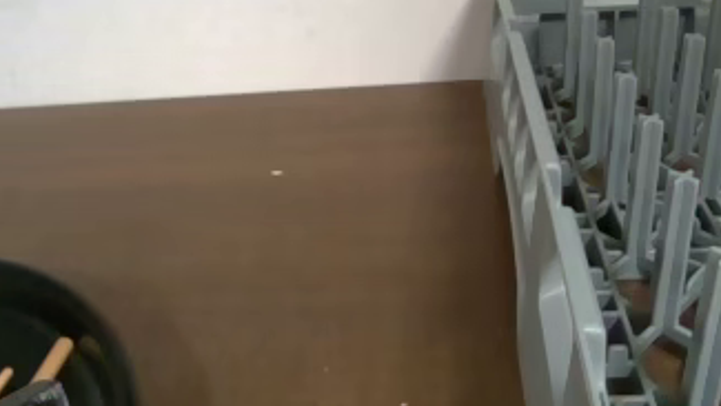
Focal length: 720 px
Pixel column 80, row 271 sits 44.3 cm from the camera.
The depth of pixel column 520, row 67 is 37.1 cm.
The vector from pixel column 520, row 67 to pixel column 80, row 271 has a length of 28.3 cm.
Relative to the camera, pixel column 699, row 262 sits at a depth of 34.8 cm.
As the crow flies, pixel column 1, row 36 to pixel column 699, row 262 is 58.6 cm.
